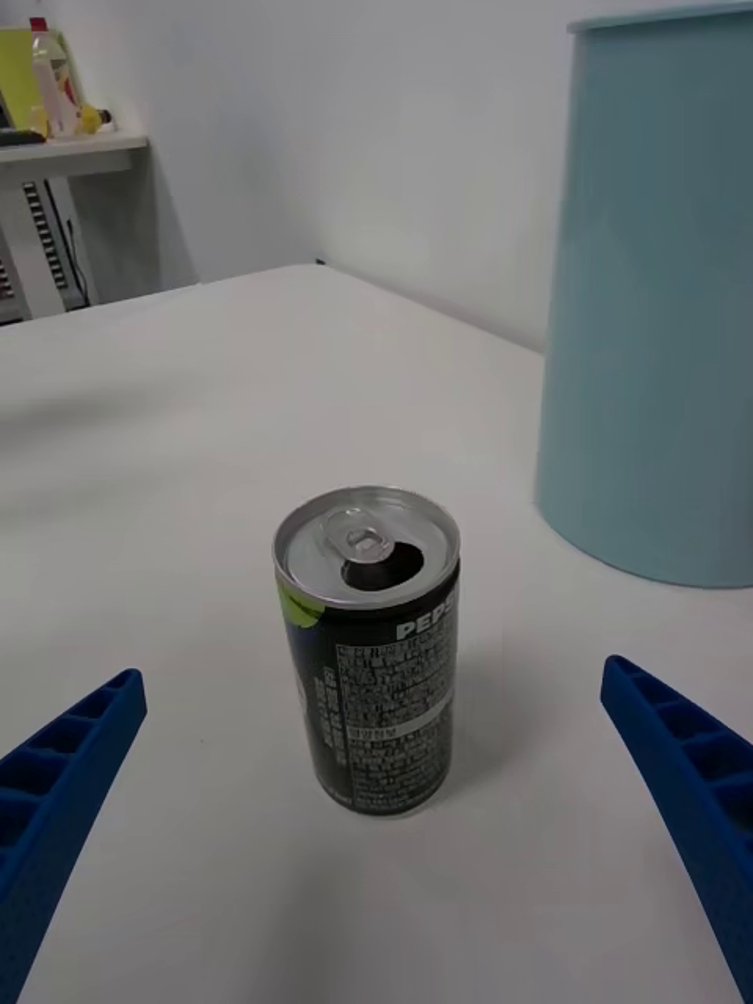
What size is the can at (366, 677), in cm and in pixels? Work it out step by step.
Physical size ≈ 11.0 cm
Edges: (366, 487), (366, 813)
Size in the image = 813 − 487 = 326 px
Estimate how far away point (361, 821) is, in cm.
21.2
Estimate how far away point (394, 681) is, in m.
0.169
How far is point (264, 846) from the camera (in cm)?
20.7
